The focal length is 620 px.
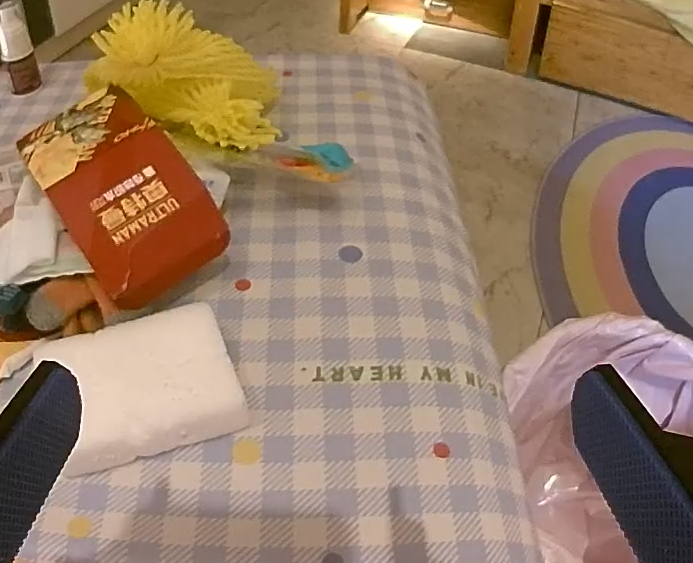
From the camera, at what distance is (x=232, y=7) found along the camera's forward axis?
5.140 feet

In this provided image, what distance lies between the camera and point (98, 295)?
31.8 cm

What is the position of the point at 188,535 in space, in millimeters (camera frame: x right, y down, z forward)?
(-71, 119, 262)

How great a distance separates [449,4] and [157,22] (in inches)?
50.71

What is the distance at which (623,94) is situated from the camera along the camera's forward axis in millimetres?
1282

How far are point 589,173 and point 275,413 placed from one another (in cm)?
99.7

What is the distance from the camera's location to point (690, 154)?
118.3cm

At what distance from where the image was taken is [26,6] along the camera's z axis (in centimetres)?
117.7

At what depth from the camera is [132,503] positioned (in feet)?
0.89

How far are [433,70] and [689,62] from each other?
1.972 feet

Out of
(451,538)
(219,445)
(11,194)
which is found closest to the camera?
(451,538)

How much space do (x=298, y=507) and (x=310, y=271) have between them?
5.94 inches

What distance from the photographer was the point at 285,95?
0.51m

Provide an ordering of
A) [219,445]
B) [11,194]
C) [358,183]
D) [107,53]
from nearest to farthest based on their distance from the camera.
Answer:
[219,445] → [107,53] → [11,194] → [358,183]

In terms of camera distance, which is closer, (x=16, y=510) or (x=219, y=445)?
(x=16, y=510)

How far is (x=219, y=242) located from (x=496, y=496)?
0.662 feet

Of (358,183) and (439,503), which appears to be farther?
(358,183)

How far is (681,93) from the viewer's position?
1.22 metres

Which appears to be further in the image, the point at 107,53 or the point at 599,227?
the point at 599,227

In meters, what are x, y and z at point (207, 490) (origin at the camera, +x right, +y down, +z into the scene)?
(-0.065, 0.102, 0.279)

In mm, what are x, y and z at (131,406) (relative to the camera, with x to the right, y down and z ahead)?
(-100, 61, 276)

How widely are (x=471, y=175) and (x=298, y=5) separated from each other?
2.684 ft

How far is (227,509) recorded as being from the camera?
0.27 metres
